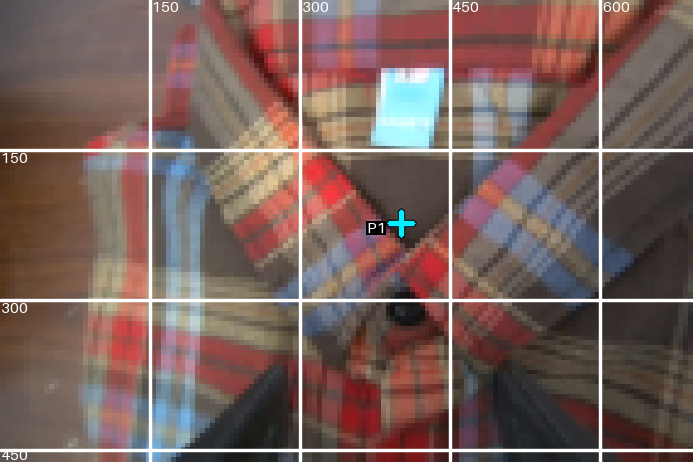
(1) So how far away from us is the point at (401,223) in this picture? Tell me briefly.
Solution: The camera is 9.6 cm from the point at (401,223).
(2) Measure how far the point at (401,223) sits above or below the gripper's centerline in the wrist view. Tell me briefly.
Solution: Should be 4.6 cm up.
